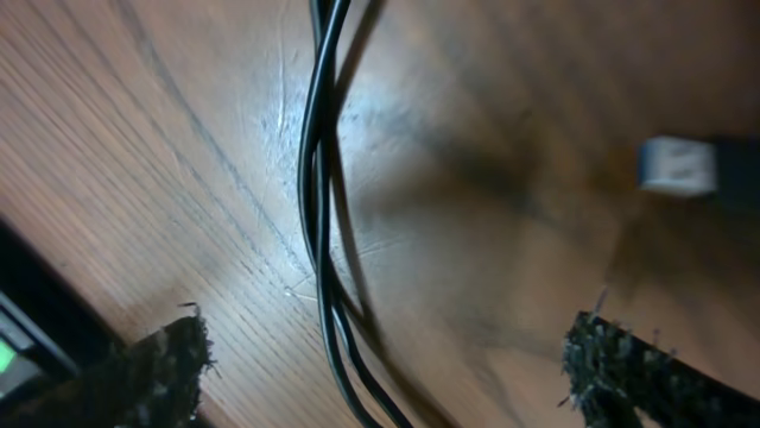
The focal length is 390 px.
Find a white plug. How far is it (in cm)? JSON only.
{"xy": [677, 159], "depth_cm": 9.3}
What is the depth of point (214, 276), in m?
0.160
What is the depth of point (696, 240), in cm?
10.2
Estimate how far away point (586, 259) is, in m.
0.112
